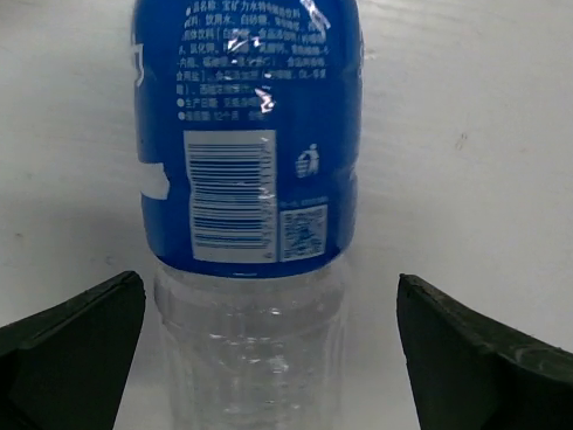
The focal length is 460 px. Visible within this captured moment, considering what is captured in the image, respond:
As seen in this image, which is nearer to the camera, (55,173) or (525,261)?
(55,173)

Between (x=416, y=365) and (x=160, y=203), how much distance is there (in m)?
0.082

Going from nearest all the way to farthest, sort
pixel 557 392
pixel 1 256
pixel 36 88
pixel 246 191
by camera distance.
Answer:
pixel 557 392 → pixel 246 191 → pixel 36 88 → pixel 1 256

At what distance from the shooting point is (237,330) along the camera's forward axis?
0.183 m

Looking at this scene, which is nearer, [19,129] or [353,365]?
[19,129]

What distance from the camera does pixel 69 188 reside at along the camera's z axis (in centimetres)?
16.8

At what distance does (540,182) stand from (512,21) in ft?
0.209

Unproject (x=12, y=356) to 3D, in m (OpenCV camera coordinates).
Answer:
(-0.048, 0.025, 0.078)

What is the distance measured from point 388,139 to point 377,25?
4.0 centimetres

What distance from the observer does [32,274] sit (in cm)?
17.8

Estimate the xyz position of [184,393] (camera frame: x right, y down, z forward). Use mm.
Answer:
(-45, 79, 200)

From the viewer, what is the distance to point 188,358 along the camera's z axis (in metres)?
0.191

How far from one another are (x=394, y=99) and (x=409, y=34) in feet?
0.073

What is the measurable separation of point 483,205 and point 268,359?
109 millimetres

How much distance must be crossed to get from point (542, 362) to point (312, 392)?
15.1cm

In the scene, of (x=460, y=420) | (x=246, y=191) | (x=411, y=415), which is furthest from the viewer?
(x=411, y=415)

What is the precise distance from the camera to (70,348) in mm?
98

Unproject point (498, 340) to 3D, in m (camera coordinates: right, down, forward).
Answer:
(0.041, 0.025, 0.088)

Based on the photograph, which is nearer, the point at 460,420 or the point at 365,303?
the point at 460,420

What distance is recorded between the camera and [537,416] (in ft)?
0.212

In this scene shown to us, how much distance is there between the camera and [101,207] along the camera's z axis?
17.1cm

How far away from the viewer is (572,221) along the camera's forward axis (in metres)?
0.192

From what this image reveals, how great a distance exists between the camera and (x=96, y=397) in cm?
11.0
